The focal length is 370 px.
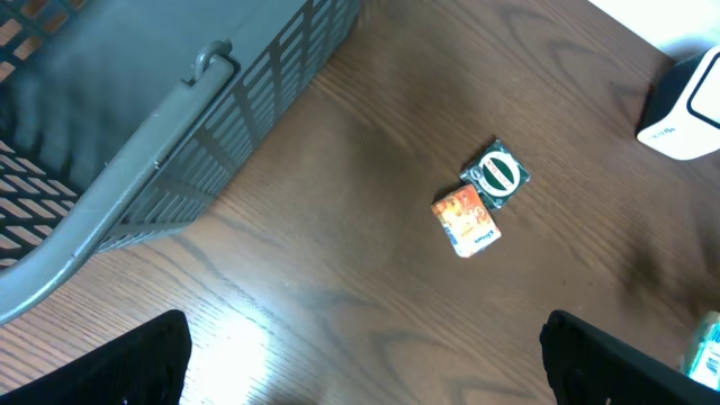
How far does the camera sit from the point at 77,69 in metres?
0.410

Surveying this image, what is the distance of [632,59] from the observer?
1.740 ft

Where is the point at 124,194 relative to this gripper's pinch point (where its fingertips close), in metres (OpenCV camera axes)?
(-0.110, -0.038, 0.074)

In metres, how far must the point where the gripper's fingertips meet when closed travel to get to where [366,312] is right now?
0.348

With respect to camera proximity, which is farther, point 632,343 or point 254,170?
point 632,343

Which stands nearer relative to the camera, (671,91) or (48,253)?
(48,253)

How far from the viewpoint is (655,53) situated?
537 millimetres

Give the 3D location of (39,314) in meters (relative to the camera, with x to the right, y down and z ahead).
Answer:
(-0.338, 0.116, 0.378)

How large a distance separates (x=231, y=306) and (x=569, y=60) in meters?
0.554

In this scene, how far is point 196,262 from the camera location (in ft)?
1.336

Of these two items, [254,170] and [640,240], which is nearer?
[254,170]

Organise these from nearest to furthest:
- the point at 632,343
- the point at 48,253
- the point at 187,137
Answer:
the point at 48,253 < the point at 187,137 < the point at 632,343

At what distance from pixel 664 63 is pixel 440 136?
1.233 feet

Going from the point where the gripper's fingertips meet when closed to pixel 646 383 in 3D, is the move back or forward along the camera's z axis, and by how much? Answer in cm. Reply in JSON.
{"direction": "back", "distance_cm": 3.3}

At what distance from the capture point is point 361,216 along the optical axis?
44.2 cm

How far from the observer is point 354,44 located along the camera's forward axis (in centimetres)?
46.7

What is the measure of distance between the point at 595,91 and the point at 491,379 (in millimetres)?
419

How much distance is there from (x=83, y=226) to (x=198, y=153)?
98 mm

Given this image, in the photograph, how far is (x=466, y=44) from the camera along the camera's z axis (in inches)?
19.36

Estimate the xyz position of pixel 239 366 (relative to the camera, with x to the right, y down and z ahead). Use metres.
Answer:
(-0.137, 0.180, 0.401)

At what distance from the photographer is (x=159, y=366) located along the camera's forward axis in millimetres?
85

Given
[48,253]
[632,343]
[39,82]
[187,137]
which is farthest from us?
[632,343]

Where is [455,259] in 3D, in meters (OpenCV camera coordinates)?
(0.114, 0.070, 0.454)

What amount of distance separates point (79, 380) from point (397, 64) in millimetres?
470

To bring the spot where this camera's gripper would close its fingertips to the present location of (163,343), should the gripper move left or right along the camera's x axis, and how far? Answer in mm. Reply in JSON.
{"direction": "left", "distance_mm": 46}

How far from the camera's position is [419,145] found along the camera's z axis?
18.25 inches

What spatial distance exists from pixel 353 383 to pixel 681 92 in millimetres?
546
